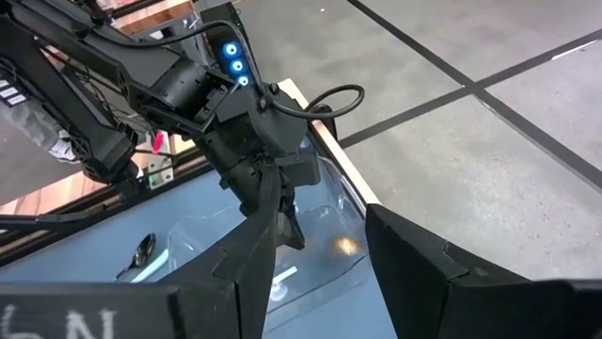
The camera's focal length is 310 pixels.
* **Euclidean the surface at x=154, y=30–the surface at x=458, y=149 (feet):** 5
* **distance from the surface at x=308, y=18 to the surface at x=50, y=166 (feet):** 8
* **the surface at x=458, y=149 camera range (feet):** 5
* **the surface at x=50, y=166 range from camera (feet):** 7
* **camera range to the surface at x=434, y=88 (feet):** 6
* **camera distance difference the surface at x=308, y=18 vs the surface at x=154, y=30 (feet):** 5
